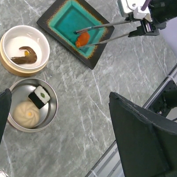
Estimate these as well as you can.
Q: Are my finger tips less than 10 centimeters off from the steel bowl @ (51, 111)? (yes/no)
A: no
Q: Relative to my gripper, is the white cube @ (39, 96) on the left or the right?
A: left
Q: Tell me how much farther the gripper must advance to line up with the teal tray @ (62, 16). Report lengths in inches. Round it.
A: 15 inches
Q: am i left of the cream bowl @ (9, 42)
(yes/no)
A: no
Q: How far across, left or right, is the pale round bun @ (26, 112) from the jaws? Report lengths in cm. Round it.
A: 8 centimeters to the left
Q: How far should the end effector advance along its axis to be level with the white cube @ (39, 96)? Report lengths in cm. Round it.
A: 12 centimeters
